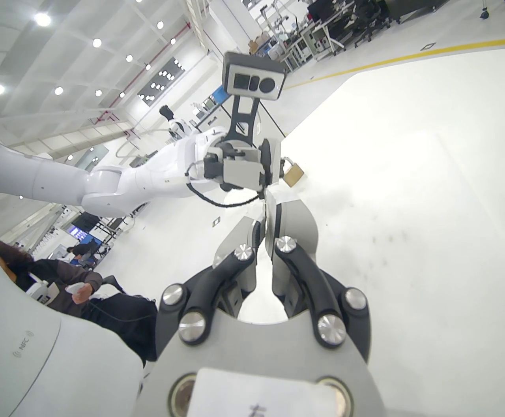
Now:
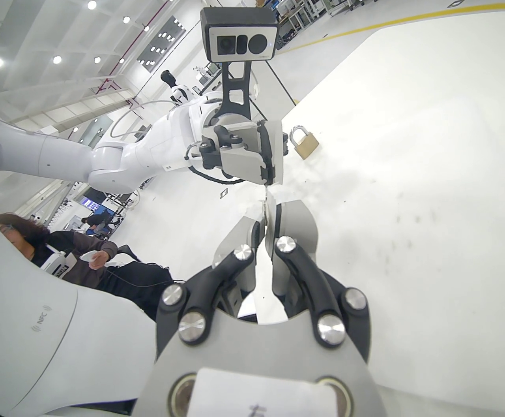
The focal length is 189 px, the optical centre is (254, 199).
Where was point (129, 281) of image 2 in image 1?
[113, 315]
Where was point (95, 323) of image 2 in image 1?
[77, 353]
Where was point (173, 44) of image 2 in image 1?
[172, 81]
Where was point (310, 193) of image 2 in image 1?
hidden
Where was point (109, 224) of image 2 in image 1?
[94, 254]
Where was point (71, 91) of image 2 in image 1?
[70, 120]
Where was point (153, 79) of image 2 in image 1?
[151, 113]
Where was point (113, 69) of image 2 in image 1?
[113, 102]
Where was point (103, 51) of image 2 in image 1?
[104, 85]
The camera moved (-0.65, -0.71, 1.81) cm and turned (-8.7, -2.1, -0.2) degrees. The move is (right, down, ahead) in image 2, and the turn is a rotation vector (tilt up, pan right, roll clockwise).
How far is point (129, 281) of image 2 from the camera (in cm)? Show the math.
In image 1: (113, 315)
Lens distortion: too large to triangulate
Depth ≈ 97.4 cm
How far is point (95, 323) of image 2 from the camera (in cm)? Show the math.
In image 1: (77, 353)
Lens distortion: too large to triangulate
Depth ≈ 30.4 cm
